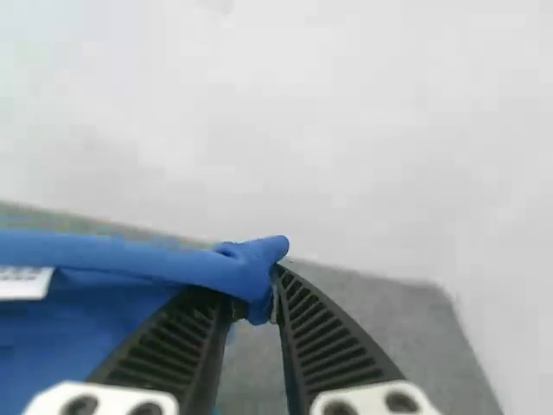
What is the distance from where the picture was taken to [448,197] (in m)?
0.60

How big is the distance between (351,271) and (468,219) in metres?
0.21

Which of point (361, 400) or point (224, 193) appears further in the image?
point (224, 193)

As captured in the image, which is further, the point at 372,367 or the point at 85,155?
the point at 85,155

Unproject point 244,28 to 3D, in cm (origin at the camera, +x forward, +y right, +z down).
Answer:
(43.3, -4.5, -19.9)

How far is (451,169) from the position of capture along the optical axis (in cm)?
56.5

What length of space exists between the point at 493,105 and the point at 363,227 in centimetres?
24.8

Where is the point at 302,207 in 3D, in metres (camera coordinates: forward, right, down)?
(0.588, 0.026, -0.001)

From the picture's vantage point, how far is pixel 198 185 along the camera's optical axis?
0.55m

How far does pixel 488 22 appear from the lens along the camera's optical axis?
1.460 feet

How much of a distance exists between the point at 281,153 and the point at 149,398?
1.549ft

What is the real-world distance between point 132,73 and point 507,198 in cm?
55.6

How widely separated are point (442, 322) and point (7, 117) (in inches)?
27.23

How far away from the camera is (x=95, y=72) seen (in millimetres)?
444

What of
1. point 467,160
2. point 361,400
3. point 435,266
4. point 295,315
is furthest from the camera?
point 435,266

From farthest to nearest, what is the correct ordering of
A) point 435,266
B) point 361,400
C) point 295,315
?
point 435,266, point 295,315, point 361,400

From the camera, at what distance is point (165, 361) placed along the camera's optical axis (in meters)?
0.09

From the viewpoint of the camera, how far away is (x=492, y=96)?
50.0cm

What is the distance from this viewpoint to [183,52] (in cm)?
44.1

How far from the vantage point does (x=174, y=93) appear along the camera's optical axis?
1.540ft

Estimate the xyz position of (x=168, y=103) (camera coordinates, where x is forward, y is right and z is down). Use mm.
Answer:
(475, -143, -127)

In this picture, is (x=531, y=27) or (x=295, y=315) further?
(x=531, y=27)

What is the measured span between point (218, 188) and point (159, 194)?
8.3 centimetres
